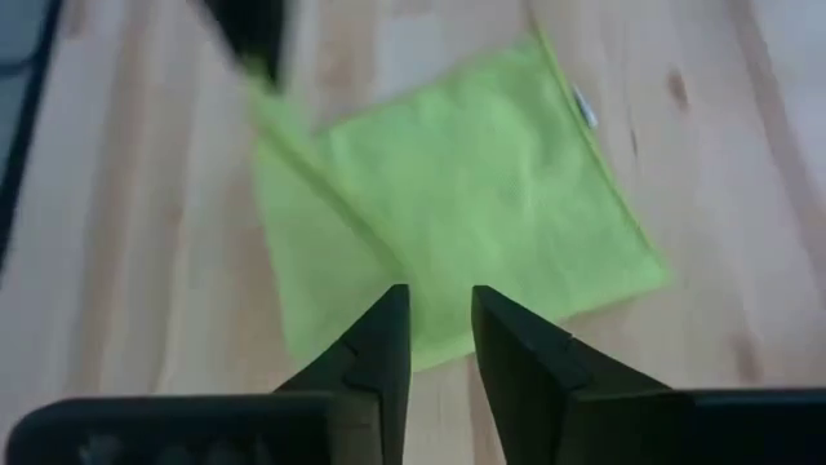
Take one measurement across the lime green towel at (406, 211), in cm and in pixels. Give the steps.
Actual size ≈ 19.7 cm
Opposite edges: (268, 240), (605, 170)
Size in pixels = √((605 - 268)² + (240 - 170)²) = 344 px
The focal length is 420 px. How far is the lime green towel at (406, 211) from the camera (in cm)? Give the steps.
Distance from the camera = focal length × actual size / size in pixels = 420 × 19.7 / 344 = 24.1 cm
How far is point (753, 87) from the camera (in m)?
0.223
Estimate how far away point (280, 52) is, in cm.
17.0
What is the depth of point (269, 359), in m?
0.234
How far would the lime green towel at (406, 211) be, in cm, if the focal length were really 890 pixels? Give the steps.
Distance from the camera = focal length × actual size / size in pixels = 890 × 19.7 / 344 = 51.0 cm
